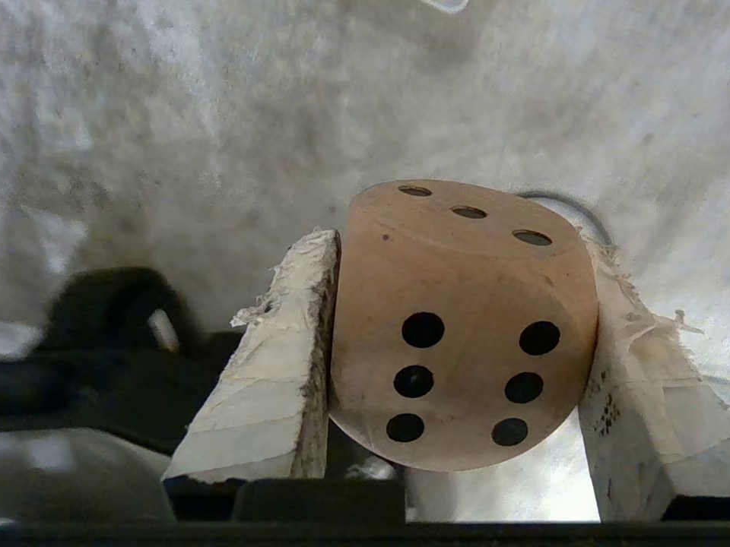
Input: Tell me the distance between pixel (172, 180) and pixel (80, 328).
Options: 42.6 cm | 26.2 cm | 16.1 cm | 9.9 cm
Output: 16.1 cm
Input: Distance of pixel (431, 162) relative to pixel (444, 109)?
Options: 10.4 cm | 5.0 cm
Output: 5.0 cm
Input: pixel (552, 473) vs pixel (80, 328), which is further away
Options: pixel (80, 328) | pixel (552, 473)
Output: pixel (552, 473)
Input: Compute the depth of pixel (172, 180) in camera coordinates.
Options: 32.4 cm | 77.2 cm | 50.0 cm
Output: 50.0 cm
Input: Depth of pixel (444, 109) from the viewer?
Options: 43.2 cm | 21.5 cm | 87.0 cm | 10.7 cm
Output: 43.2 cm
Input: how far away is pixel (217, 163) from the camera in this shot
Options: 48.5 cm | 71.5 cm
Output: 48.5 cm
Input: How far back from the lens is pixel (543, 102)?
Options: 62.6 cm | 41.9 cm
Output: 41.9 cm
